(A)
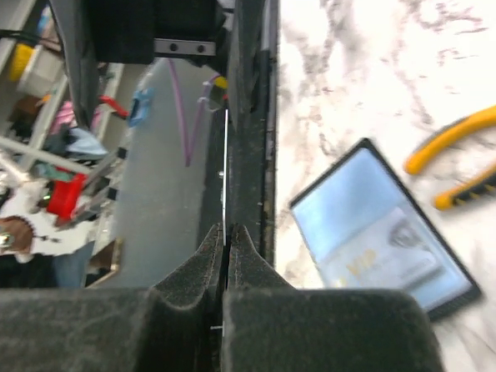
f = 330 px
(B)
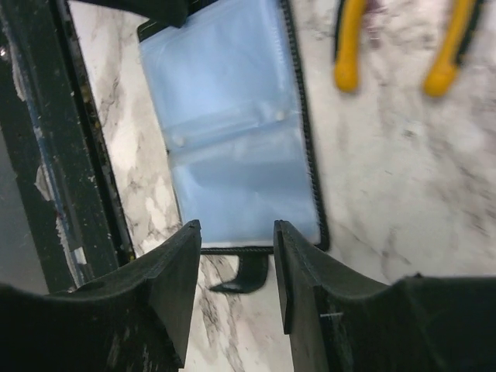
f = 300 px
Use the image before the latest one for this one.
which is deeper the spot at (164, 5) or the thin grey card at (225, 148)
The thin grey card at (225, 148)
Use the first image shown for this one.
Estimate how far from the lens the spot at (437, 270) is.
0.226 m
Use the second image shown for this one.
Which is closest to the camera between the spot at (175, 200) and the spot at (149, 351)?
The spot at (149, 351)
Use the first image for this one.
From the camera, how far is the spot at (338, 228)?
0.299 m
